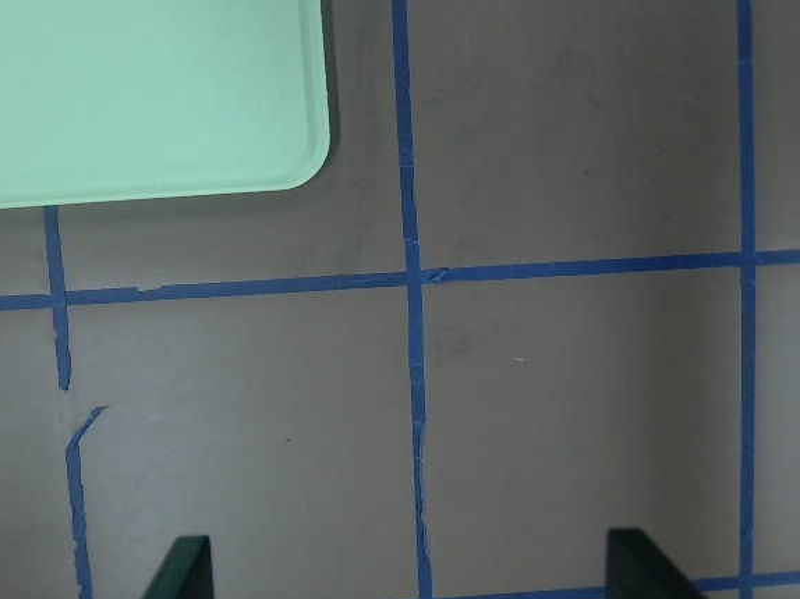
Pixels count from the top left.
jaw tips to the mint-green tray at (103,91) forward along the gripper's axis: 0.29 metres
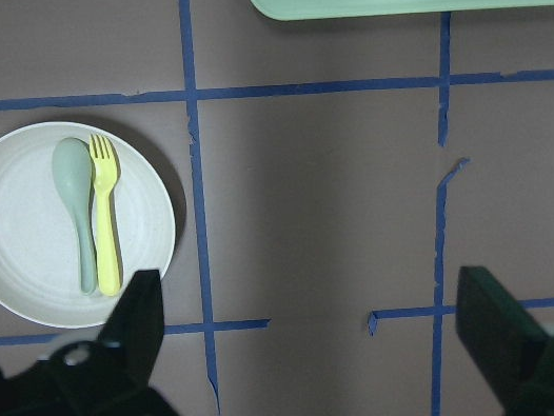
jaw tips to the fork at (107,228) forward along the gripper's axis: 0.30 metres
